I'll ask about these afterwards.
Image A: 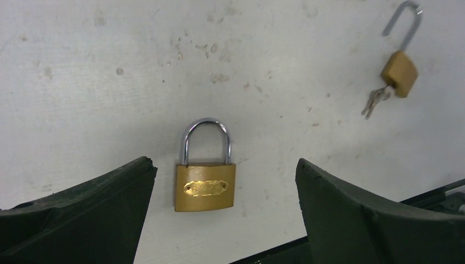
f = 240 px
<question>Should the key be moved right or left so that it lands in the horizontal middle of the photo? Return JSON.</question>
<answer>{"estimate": "left"}</answer>
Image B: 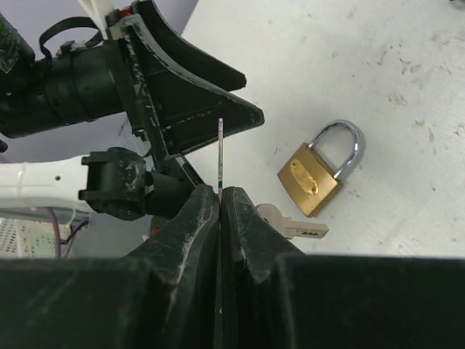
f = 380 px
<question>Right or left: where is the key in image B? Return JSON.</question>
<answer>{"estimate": "right"}</answer>
